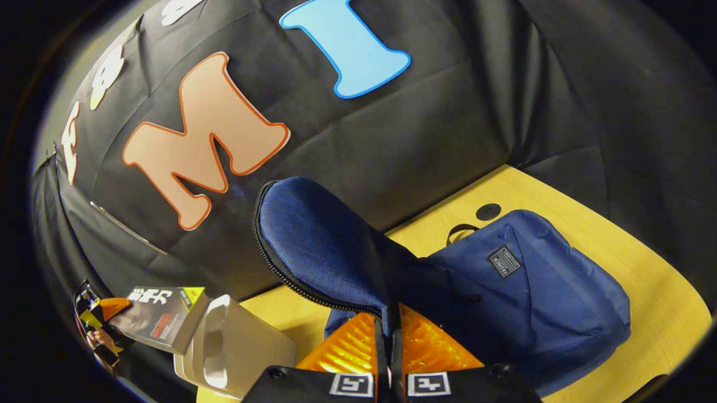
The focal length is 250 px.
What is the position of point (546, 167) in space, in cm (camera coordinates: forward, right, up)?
(49.5, 49.9, 11.0)

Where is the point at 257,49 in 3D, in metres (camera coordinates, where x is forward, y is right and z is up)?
(0.369, -0.224, 0.355)

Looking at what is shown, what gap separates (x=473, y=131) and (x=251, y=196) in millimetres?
532

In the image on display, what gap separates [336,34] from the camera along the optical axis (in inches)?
14.62

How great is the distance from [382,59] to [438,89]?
138 mm

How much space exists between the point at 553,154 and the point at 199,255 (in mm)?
1047

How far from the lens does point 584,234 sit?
10.32 inches

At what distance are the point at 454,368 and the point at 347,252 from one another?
0.09 m

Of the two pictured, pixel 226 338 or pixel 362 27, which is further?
pixel 362 27

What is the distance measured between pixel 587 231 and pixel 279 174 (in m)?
0.61

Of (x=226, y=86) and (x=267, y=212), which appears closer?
(x=267, y=212)

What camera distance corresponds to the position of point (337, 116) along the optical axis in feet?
1.49

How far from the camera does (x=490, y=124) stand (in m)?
0.48

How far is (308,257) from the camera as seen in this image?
0.12 meters

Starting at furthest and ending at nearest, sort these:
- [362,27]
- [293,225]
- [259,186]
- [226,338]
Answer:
[259,186]
[362,27]
[226,338]
[293,225]

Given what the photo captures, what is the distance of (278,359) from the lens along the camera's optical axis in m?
0.36

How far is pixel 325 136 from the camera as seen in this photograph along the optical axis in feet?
1.55

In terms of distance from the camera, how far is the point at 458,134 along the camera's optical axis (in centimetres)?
48.8

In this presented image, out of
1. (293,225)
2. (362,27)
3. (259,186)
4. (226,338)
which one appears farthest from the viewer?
(259,186)

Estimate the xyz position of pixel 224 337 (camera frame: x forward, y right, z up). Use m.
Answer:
(0.292, -0.234, -0.249)

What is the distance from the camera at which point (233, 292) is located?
67.0cm

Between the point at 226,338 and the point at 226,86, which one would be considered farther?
the point at 226,86

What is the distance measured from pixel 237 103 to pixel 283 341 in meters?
0.57
